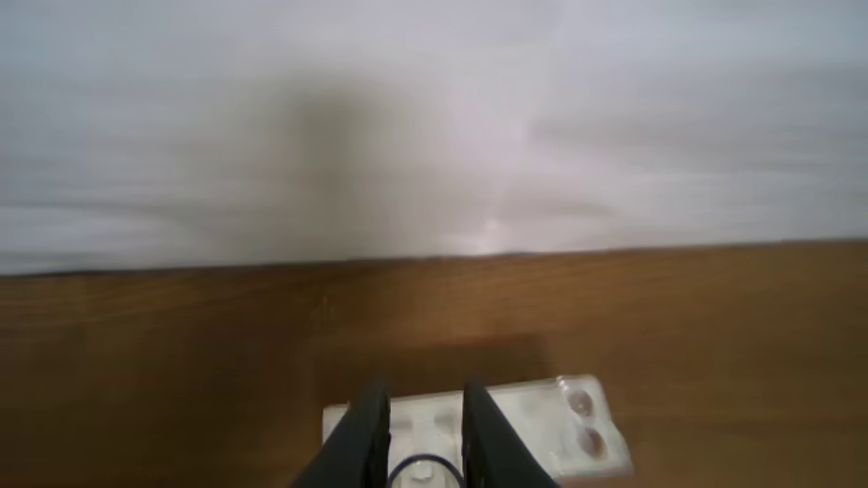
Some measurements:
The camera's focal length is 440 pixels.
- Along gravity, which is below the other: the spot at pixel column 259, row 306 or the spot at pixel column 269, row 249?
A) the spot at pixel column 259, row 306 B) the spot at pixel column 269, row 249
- A) the spot at pixel column 259, row 306
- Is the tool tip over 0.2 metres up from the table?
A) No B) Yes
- B) Yes
